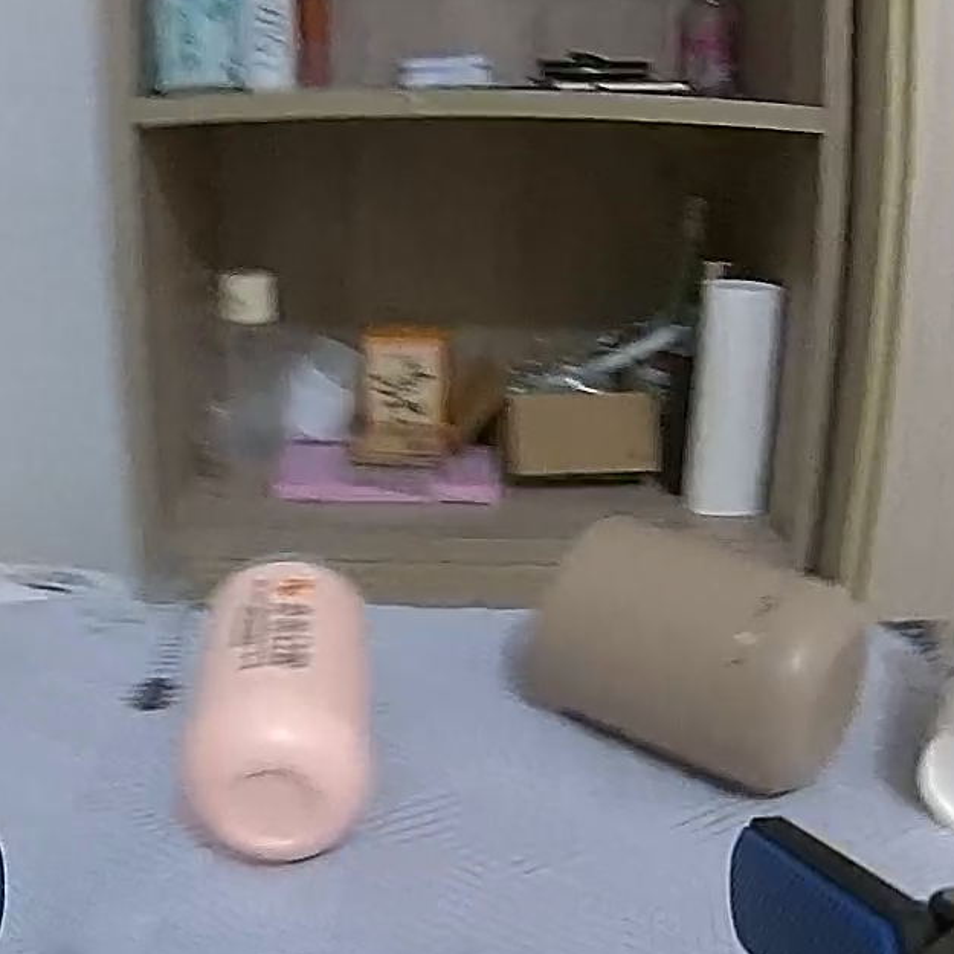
- If you scanned the image starting at its right edge, which would you reach last, the taupe cup seen at [701, 673] or the pink cup seen at [277, 707]?
= the pink cup
- Suppose this photo were printed on window glass so it reads correctly from indoors. Seen from indoors, is the taupe cup seen at [701, 673] to the right or left of the pink cup seen at [277, 707]?
= right
